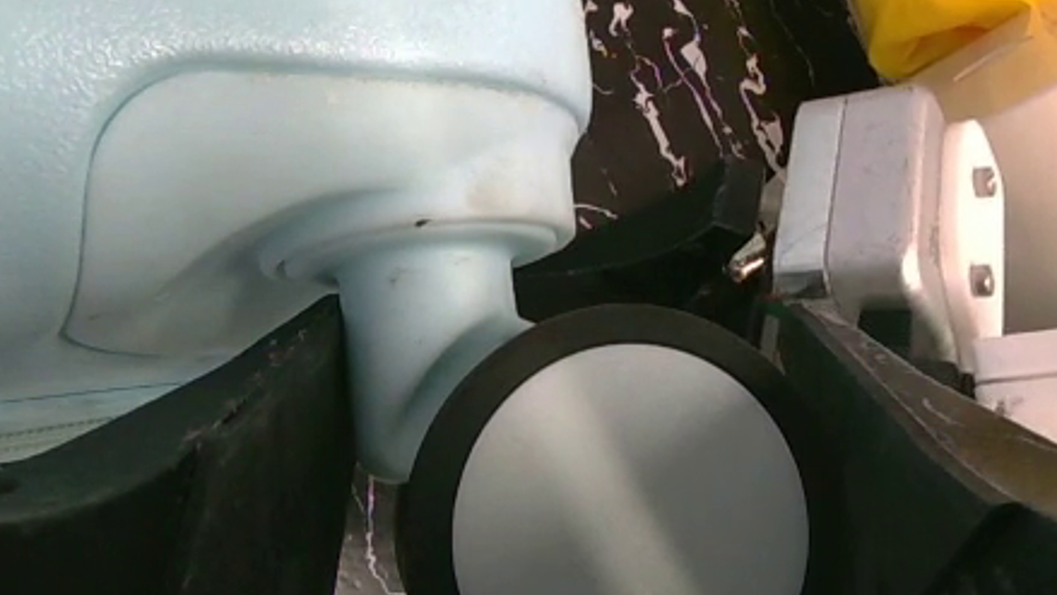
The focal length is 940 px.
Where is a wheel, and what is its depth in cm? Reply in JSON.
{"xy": [622, 504], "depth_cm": 11.1}
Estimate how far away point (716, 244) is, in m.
0.211
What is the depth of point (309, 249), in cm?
11.8
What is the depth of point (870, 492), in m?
0.104
